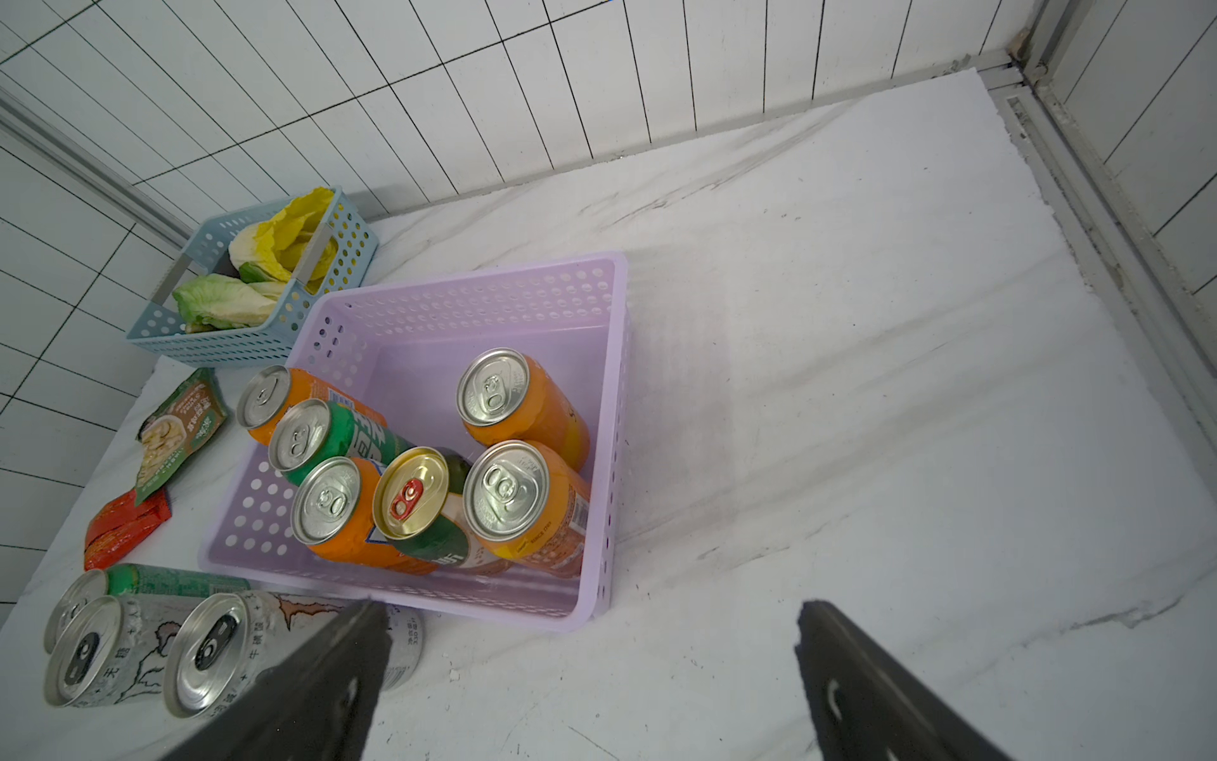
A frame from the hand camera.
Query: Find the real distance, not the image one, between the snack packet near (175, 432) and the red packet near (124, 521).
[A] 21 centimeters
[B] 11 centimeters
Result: B
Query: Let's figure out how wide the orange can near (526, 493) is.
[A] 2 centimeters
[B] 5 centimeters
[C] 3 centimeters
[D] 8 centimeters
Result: D
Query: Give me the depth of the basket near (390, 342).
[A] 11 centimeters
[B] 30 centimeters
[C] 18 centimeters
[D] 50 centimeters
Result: D
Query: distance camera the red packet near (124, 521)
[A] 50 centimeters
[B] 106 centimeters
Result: A
